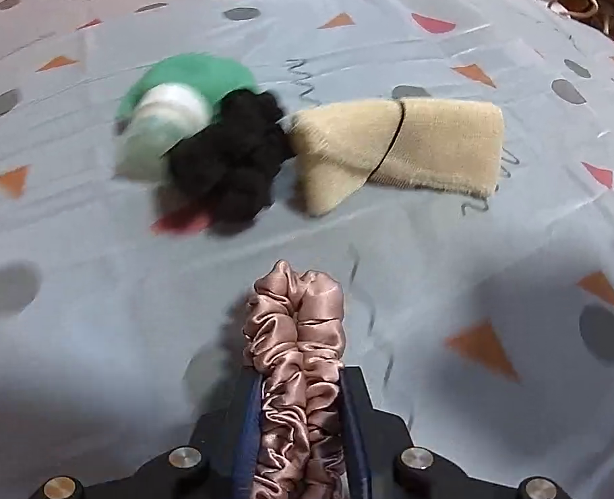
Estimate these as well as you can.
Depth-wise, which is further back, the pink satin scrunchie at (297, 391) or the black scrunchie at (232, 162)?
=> black scrunchie
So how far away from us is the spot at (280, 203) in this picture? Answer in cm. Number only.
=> 18.2
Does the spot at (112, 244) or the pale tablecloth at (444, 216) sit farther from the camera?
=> pale tablecloth at (444, 216)
